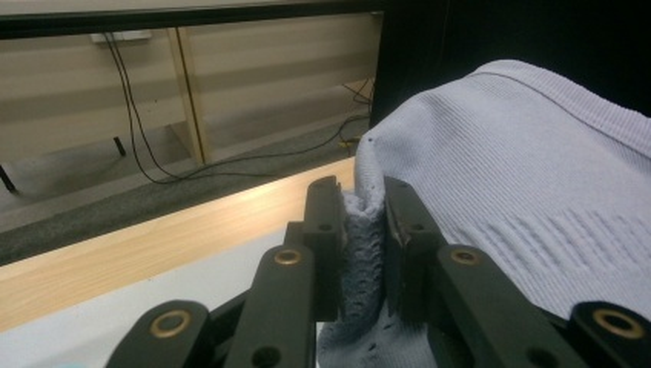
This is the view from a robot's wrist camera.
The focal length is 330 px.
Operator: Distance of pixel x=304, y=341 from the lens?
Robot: 0.051 meters, roughly.
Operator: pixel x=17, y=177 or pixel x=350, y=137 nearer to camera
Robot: Pixel x=17, y=177, it seems.
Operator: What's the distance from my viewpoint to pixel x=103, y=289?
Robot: About 0.317 meters.
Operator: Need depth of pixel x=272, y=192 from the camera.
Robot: Looks like 0.442 meters.
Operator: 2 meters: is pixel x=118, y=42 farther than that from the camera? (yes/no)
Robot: No
